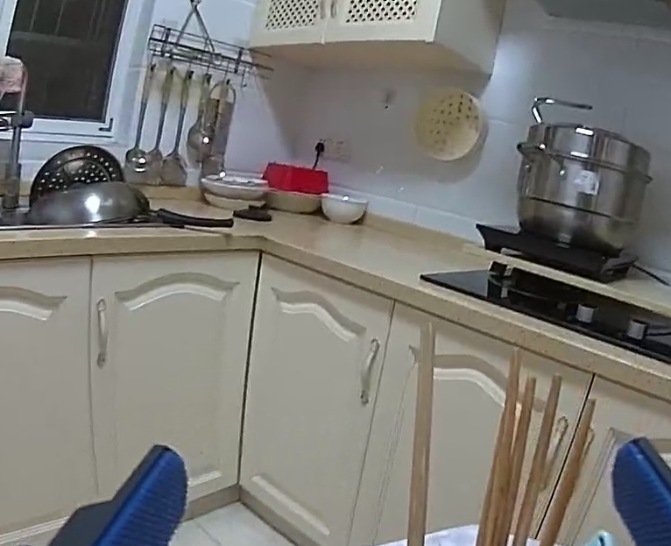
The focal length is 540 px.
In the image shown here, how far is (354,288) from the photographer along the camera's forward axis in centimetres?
110.1

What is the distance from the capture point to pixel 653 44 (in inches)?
44.58

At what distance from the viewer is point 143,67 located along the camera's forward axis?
1.496m

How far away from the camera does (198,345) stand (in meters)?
1.224

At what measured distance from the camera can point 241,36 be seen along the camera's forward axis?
66.99 inches

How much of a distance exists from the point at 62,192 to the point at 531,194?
40.21 inches

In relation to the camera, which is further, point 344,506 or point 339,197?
point 339,197

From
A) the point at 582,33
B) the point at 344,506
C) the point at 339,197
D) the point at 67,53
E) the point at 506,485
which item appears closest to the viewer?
the point at 506,485

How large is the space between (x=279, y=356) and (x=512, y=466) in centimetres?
108.2

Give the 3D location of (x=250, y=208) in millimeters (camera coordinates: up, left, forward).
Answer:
(196, 260, 1619)

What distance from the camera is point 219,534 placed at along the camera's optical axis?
4.303ft

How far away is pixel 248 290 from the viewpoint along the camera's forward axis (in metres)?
1.296

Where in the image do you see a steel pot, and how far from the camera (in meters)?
[582,186], 0.966 meters

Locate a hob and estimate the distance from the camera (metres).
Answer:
[568,300], 0.936 metres

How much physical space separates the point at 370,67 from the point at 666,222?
104.0cm

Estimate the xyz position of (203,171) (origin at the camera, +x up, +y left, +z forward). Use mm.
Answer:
(337, 441, 1741)

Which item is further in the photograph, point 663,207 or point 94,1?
point 94,1

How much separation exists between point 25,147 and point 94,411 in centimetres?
80.6

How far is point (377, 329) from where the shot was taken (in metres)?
1.063
